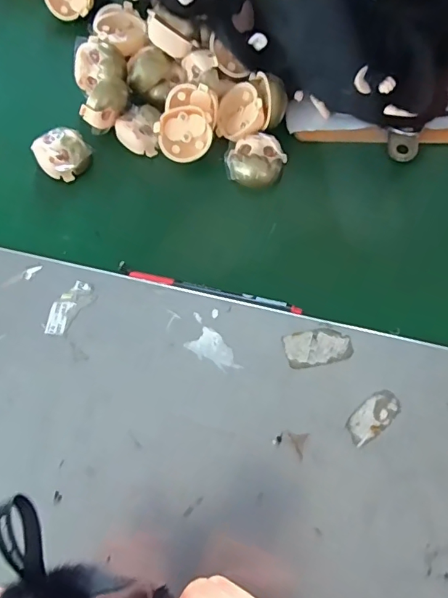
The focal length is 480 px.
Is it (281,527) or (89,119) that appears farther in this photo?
(89,119)

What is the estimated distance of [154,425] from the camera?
0.338 metres

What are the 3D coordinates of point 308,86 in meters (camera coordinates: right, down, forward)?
(0.077, -0.193, 0.432)

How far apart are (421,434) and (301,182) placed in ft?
0.839

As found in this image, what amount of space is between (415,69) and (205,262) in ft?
0.779

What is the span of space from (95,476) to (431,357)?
252mm

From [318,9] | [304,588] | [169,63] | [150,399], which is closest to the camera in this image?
[304,588]

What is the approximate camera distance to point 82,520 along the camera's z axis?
318 mm

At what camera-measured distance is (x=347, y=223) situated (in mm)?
468

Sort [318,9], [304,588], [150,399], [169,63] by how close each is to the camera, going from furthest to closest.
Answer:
[169,63] > [318,9] > [150,399] > [304,588]

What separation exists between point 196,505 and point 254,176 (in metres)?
0.272

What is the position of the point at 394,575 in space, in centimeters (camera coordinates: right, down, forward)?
(10.8, 17.5, 29.8)

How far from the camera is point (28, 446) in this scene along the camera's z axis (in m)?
0.338

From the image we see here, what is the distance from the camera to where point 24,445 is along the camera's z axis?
339 millimetres

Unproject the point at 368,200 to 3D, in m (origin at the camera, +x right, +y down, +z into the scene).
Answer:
(0.141, -0.096, 0.462)

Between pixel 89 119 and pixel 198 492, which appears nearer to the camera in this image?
pixel 198 492

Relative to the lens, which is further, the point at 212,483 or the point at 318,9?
the point at 318,9

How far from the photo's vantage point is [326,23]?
0.411 m

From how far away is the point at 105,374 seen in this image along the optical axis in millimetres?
353

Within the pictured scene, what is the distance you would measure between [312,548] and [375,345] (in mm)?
145

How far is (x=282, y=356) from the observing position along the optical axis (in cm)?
35.2

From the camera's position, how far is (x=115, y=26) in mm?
468

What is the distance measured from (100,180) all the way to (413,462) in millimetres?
353
